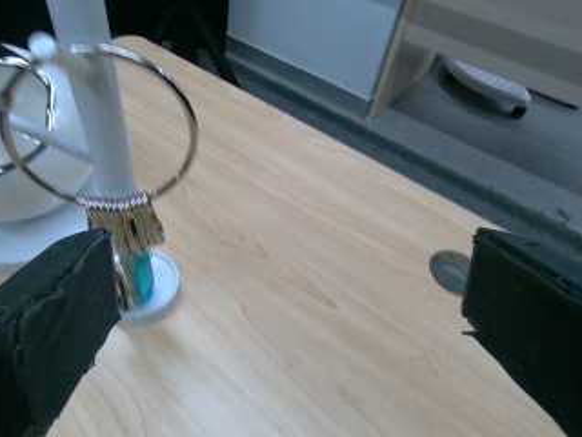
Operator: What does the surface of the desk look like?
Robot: It has a pale, light-brown wood grain pattern.
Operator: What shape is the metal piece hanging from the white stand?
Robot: A round ring
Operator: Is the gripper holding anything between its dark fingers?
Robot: No, nothing
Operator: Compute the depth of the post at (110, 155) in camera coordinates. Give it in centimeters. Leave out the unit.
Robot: 17.9
